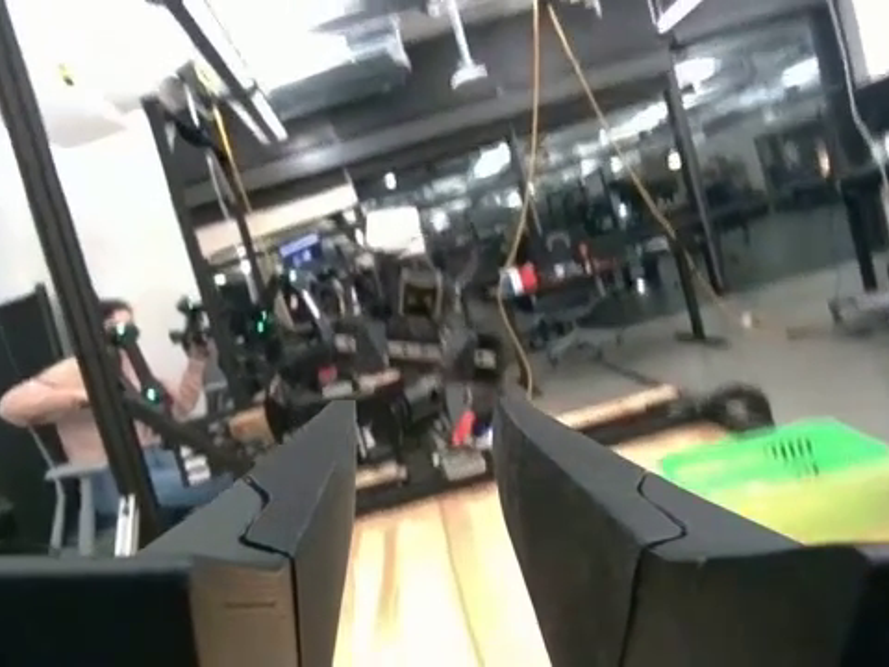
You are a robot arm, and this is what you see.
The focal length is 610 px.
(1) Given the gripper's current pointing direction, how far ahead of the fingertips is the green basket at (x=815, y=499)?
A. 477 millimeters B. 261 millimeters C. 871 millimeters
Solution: B. 261 millimeters
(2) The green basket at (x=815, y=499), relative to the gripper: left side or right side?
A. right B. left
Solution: A. right
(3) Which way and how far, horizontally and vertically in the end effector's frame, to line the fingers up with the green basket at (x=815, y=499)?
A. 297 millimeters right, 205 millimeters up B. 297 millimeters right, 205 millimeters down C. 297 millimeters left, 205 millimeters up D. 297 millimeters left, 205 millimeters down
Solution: B. 297 millimeters right, 205 millimeters down
